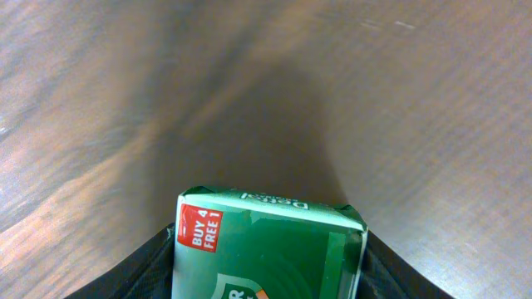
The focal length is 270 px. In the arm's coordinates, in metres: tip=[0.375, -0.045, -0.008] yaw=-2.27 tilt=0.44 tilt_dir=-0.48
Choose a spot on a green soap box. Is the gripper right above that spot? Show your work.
Green soap box: pixel (270, 248)
Spot straight below the gripper: (262, 247)
Error right in the picture: about 0.005 m
Error up in the picture: about 0.007 m
Picture right, in the arm's axes = (cos(yaw), sin(yaw)) = (cos(-2.27), sin(-2.27)) = (-0.644, -0.765)
Picture up, in the arm's axes = (-sin(yaw), cos(yaw)) = (0.765, -0.644)
Move = error right * picture right + error up * picture up = 0.005 * (-0.644, -0.765) + 0.007 * (0.765, -0.644) = (0.002, -0.008) m
Target = tip + move = (0.375, -0.045) + (0.002, -0.008) = (0.377, -0.053) m
Length of the move = sqrt(0.002^2 + (-0.008)^2) = 0.008 m
Lined up (within 0.02 m)? 0.008 < 0.02, so yes
